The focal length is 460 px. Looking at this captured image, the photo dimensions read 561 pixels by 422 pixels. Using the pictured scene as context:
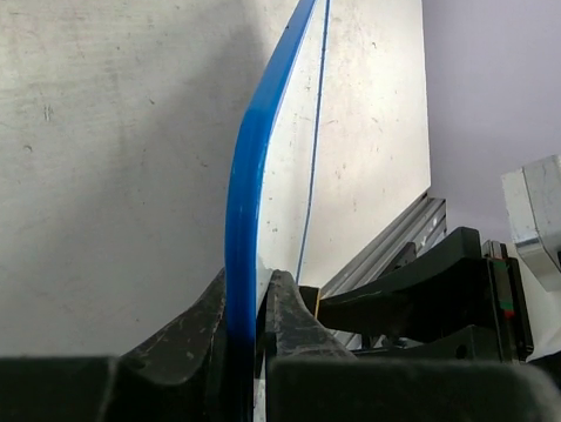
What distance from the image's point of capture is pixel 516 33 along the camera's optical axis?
70.5 centimetres

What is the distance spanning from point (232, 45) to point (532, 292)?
0.25 meters

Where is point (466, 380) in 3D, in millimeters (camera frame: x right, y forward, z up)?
(13, 33, -12)

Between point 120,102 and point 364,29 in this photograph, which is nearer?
point 120,102

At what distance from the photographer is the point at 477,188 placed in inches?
31.90

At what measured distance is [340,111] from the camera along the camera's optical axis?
1.594 ft

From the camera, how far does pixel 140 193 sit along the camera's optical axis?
0.868 feet

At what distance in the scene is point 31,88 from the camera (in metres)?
0.21

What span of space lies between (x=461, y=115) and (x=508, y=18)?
15.6 cm

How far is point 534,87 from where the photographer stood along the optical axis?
716 millimetres

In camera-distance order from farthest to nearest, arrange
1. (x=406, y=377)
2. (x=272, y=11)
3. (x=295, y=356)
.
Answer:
(x=272, y=11), (x=295, y=356), (x=406, y=377)

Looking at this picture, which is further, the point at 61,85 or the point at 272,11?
the point at 272,11

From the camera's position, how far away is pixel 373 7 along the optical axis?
0.55 m

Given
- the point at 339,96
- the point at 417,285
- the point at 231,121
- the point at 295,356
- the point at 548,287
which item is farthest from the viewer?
the point at 339,96

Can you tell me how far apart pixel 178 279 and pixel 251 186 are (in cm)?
22.4

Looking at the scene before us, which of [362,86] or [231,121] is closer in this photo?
[231,121]

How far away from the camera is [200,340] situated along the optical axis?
87 millimetres

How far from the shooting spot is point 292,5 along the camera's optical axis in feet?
1.31

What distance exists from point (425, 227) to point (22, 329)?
0.66m

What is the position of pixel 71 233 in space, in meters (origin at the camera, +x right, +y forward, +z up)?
(-0.105, 0.228, -0.011)

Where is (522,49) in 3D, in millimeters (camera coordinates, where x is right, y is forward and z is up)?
(367, 707, 243)

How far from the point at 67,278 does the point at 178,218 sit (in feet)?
0.27

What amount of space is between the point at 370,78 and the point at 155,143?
34.9 cm
